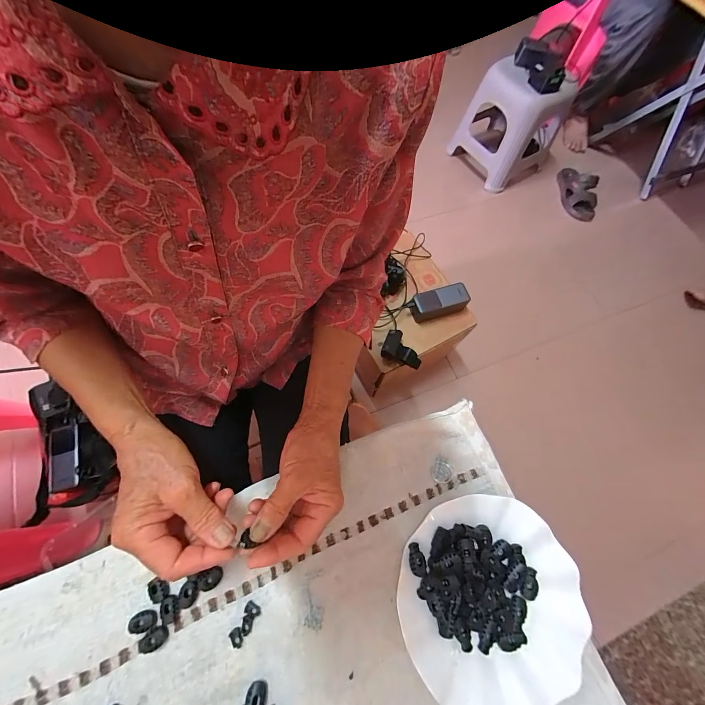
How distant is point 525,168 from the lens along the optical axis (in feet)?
4.12

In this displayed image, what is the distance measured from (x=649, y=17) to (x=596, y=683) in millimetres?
1695

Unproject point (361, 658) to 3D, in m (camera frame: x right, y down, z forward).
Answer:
(0.009, 0.296, 0.297)

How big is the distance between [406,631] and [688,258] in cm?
152.2

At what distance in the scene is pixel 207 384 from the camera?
37.3 centimetres

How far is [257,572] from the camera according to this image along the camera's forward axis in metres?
0.32

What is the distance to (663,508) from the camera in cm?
112.5

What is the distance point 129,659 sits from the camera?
0.29m

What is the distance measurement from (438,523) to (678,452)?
4.603 ft

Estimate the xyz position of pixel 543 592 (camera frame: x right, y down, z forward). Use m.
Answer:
(0.195, 0.245, 0.314)

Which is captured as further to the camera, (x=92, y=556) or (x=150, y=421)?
(x=92, y=556)

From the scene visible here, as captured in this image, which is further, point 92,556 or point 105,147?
point 92,556

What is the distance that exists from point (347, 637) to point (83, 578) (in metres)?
0.27

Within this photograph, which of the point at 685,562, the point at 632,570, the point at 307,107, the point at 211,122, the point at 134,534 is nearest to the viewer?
the point at 211,122

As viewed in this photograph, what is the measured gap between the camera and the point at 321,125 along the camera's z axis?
0.680 feet

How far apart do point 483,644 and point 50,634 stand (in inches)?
16.20

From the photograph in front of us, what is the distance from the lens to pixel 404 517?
345mm

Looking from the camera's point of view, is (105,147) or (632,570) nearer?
(105,147)

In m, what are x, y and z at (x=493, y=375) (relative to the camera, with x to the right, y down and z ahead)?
(0.828, 0.136, 1.805)

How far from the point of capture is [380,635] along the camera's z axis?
30.5 cm

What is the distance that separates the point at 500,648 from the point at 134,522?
35.5 cm

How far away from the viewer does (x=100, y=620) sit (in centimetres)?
29.7

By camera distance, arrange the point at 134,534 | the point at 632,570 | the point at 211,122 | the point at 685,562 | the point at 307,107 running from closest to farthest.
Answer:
the point at 211,122 → the point at 307,107 → the point at 134,534 → the point at 685,562 → the point at 632,570
